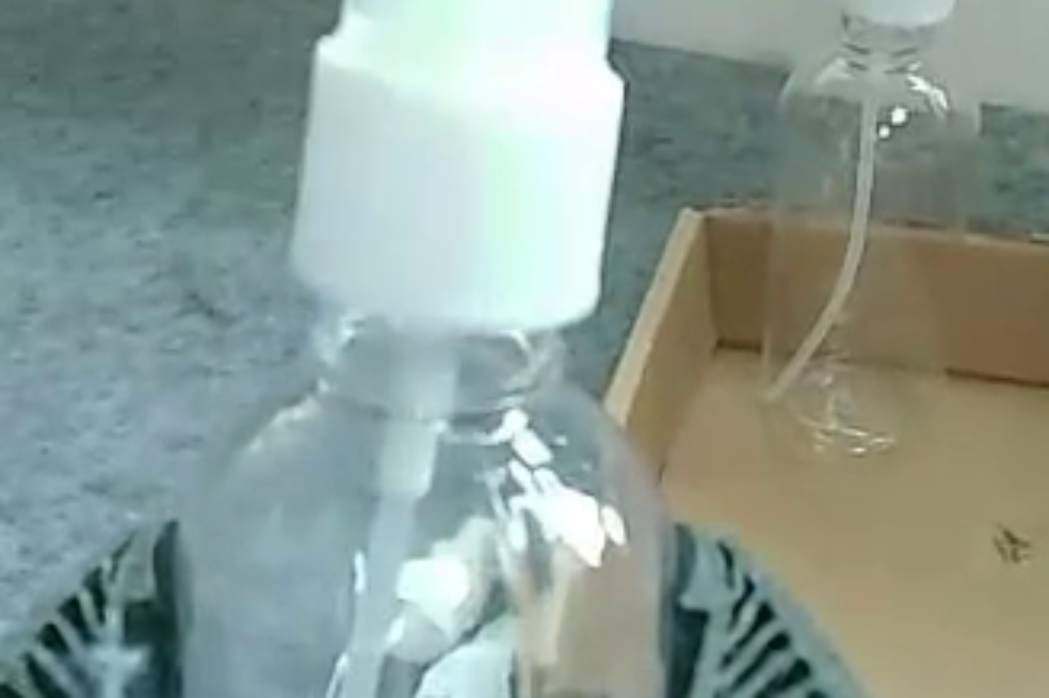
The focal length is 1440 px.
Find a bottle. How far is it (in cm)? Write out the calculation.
Position in the image: (871, 132)
Edge pixels: (778, 109), (976, 124)
Span in pixels = sqrt((976 - 778)^2 + (124 - 109)^2) = 199 px
Physical span: about 4.0 cm
Distance = focal length * physical span / span in pixels = 1440 * 4.0 / 199 = 28.9 cm
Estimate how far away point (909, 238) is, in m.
0.320
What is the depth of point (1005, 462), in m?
0.330
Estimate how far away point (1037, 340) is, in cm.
34.3
